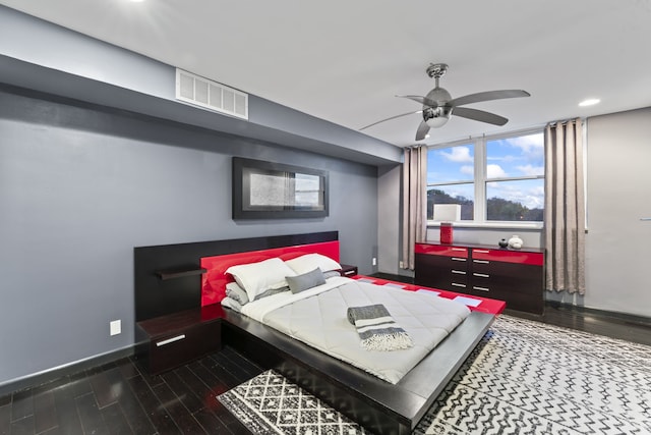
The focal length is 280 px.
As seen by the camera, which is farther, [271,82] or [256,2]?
[271,82]

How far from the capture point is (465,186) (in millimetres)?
4746

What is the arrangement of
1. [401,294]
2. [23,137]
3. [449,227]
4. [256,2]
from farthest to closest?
[449,227] > [401,294] > [23,137] > [256,2]

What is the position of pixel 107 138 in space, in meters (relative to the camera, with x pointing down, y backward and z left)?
(-0.70, -2.45, 1.92)

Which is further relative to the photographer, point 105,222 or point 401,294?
point 401,294

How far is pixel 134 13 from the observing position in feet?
5.51

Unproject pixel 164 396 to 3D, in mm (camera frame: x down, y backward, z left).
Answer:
(1289, -2002, 1161)

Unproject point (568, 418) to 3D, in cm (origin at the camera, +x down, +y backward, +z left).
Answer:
(128, -177, -155)

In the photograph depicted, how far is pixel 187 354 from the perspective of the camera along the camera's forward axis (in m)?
2.42

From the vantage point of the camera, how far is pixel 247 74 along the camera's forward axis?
2.43 m

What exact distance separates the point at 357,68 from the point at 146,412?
298 centimetres

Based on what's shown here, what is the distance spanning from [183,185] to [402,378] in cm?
265

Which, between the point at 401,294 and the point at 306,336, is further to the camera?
the point at 401,294

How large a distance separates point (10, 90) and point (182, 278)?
76.3 inches

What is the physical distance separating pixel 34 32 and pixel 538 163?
18.0ft

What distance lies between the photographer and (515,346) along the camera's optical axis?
271cm

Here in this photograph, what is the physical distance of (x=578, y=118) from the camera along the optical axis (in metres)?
3.57

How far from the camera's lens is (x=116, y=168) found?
249 centimetres

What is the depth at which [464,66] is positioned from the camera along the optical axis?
2.31m

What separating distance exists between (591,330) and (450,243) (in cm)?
190

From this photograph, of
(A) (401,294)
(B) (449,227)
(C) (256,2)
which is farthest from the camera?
(B) (449,227)

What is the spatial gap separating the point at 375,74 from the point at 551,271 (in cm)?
358

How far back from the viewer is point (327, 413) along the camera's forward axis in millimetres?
1826
